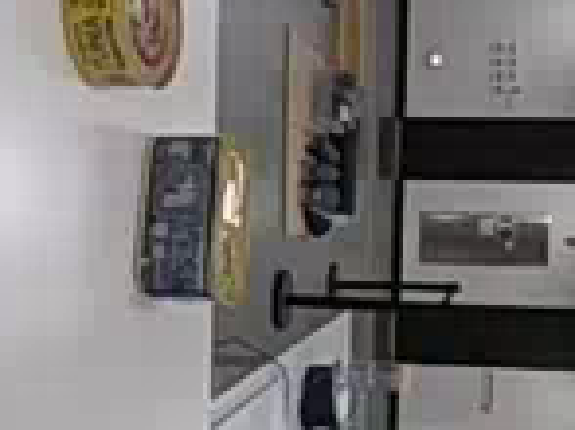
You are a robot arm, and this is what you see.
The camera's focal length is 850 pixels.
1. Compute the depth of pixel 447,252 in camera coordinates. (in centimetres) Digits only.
1051.6
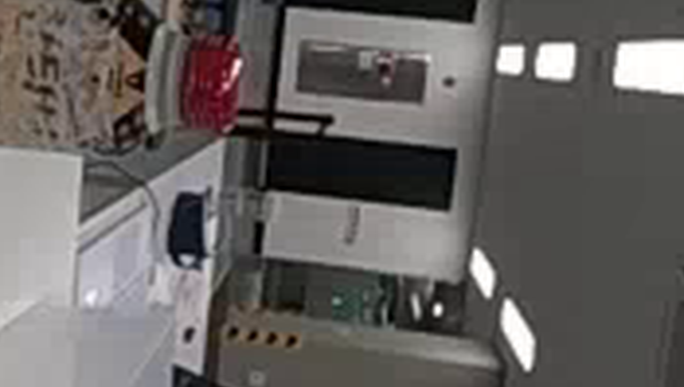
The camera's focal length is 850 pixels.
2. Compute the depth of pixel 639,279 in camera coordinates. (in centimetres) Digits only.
508.5
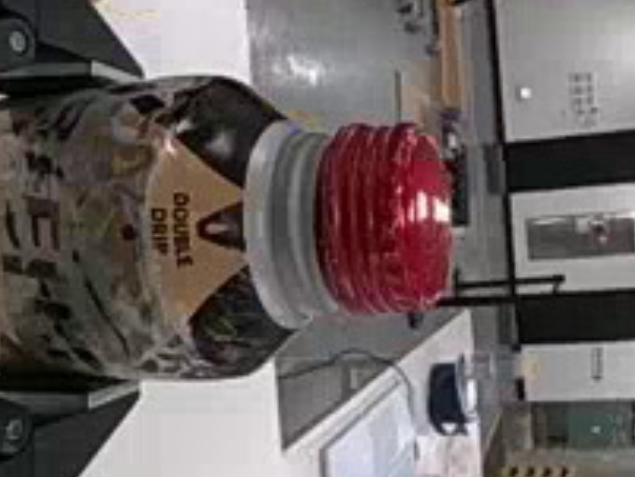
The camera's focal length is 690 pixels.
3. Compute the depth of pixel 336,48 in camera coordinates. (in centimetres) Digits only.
350.5
